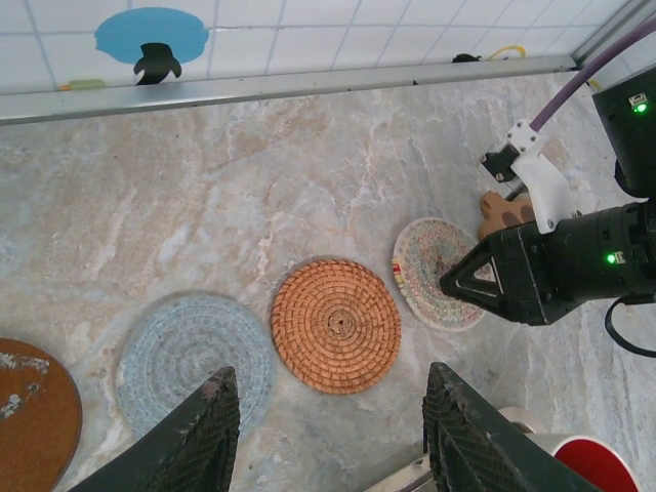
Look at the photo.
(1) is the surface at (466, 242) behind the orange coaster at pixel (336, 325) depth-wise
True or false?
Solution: true
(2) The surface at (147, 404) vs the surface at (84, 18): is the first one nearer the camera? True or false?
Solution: true
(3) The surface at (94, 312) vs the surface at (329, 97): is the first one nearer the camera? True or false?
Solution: true
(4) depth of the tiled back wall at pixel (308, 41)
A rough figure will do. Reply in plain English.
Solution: Around 41 centimetres.
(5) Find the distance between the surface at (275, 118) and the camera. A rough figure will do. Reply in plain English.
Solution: It's roughly 38 centimetres from the lens.
